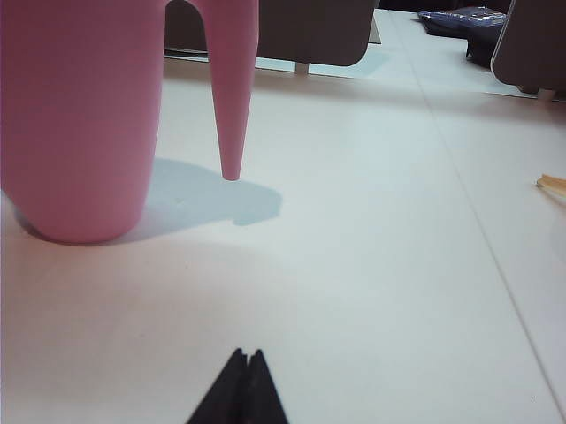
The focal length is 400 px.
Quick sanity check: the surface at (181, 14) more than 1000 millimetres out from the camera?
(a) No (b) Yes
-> (a) No
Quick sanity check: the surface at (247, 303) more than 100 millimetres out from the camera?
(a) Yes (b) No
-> (a) Yes
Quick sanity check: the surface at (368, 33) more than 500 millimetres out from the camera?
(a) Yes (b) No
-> (a) Yes
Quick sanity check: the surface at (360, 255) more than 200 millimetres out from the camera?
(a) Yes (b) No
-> (a) Yes
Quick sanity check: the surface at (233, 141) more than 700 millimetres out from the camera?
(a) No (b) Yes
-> (a) No
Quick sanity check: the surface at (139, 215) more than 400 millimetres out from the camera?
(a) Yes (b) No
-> (b) No
